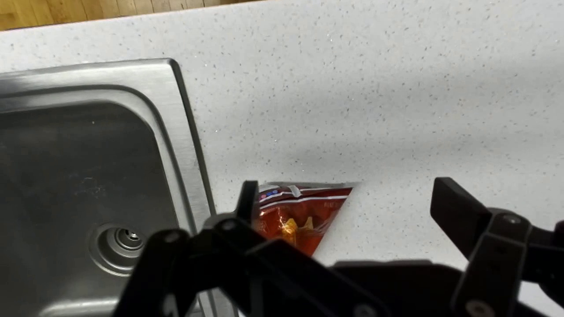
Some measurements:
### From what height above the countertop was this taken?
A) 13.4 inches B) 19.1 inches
A

